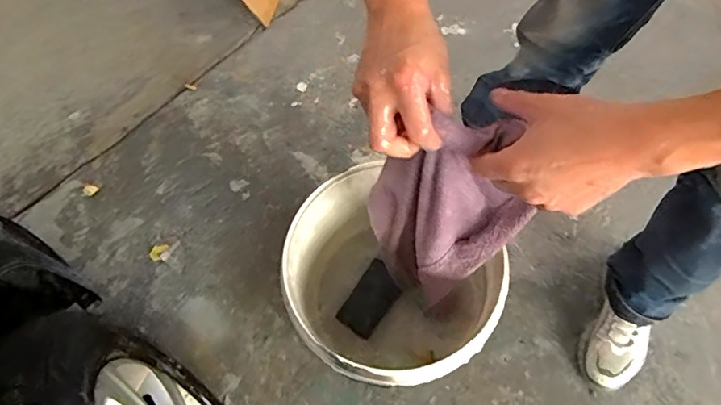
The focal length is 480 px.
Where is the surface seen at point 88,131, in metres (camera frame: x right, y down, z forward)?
(-0.672, -0.174, 1.194)

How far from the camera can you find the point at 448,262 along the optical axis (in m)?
0.63

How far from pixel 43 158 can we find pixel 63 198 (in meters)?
0.14

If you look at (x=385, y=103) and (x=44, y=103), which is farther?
(x=44, y=103)

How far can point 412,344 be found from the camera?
799 millimetres

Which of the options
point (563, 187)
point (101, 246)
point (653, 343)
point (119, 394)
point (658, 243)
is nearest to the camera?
point (563, 187)

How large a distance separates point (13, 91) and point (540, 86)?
128.4cm

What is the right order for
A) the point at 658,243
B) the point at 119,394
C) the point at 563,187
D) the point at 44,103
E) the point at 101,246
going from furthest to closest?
the point at 44,103, the point at 101,246, the point at 658,243, the point at 119,394, the point at 563,187

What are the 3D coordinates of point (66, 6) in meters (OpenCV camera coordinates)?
(-0.849, -0.567, 1.395)

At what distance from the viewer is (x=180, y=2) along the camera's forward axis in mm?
1399

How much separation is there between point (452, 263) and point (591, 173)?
12.19 inches

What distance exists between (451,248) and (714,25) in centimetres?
103.5

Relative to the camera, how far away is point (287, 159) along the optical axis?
3.719 ft

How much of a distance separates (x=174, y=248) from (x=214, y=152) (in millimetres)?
246

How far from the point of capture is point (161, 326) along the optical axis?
981 millimetres

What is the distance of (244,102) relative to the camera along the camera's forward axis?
121.6 cm

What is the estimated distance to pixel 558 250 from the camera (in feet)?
3.35

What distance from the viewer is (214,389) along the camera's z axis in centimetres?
92.8

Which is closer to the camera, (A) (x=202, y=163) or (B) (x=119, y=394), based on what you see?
(B) (x=119, y=394)

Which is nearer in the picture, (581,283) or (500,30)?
(581,283)

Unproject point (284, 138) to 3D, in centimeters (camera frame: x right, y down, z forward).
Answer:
(-18.3, -15.4, 116.3)

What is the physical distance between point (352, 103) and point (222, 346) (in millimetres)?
622

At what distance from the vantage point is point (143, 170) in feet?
3.73
